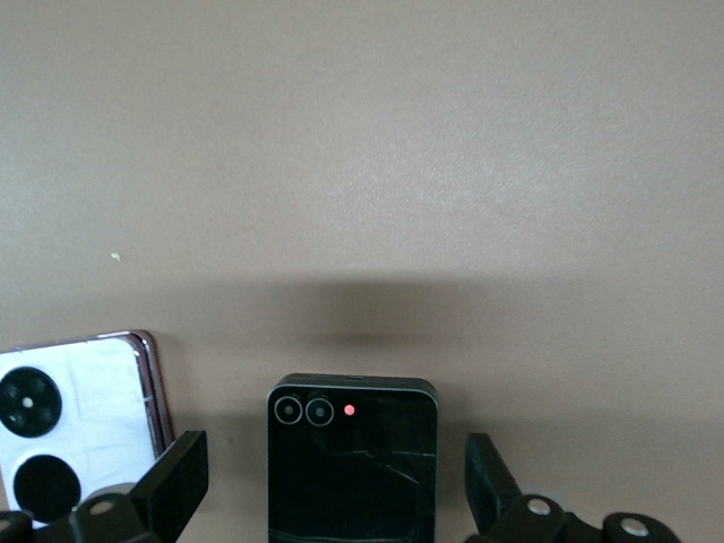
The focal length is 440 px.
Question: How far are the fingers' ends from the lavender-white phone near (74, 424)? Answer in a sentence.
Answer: Measured from the fingertips, the lavender-white phone near (74, 424) is 12.0 cm away.

